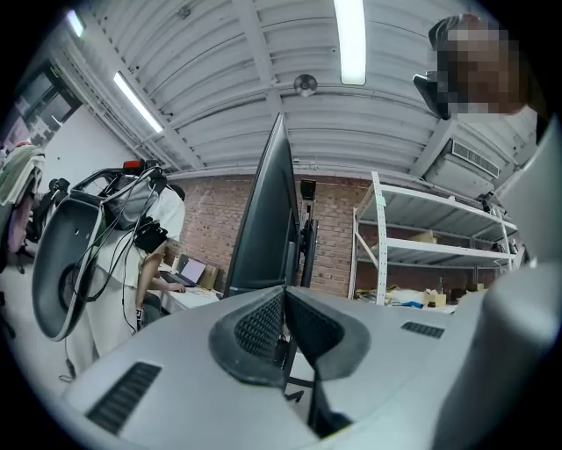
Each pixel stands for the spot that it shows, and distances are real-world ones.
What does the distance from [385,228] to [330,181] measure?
116.6 centimetres

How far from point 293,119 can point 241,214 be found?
1.448m

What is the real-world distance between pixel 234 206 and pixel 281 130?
1625mm

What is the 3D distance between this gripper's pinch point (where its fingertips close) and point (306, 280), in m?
0.627

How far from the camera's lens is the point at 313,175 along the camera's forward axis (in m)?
1.813

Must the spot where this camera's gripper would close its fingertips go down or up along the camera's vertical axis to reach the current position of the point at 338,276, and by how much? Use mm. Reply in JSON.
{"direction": "down", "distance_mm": 493}

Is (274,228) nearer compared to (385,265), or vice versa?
(274,228)

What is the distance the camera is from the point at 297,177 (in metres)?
1.859

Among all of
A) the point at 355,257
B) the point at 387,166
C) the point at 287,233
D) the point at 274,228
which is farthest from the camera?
the point at 387,166

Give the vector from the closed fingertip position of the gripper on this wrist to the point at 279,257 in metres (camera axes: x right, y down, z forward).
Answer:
(-0.014, 0.065, 0.347)

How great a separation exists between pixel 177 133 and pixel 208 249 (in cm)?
225.5

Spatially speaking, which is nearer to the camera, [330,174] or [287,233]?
[287,233]

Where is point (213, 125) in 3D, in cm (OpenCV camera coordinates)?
(-105.8, -154.1, 166.1)

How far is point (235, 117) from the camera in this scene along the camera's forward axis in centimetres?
152.2

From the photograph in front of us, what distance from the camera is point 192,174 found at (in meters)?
2.407

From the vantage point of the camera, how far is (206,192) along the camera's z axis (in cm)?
217.0

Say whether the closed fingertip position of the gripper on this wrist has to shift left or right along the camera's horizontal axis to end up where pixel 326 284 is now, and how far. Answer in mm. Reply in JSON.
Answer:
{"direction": "right", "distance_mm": 450}

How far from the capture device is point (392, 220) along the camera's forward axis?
3.922 feet

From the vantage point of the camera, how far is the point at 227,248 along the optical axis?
64.67 inches

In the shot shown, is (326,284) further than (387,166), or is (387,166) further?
(387,166)

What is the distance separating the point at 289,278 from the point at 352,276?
35.20 inches

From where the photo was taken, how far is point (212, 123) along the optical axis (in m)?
1.636

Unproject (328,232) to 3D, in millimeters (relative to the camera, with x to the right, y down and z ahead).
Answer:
(538, 103, 1450)

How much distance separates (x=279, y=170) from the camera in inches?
15.67

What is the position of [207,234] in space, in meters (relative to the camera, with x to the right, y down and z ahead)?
(-1.087, 0.160, 1.803)

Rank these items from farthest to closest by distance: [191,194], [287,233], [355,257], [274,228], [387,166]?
[191,194], [387,166], [355,257], [287,233], [274,228]

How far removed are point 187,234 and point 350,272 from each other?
235.4 centimetres
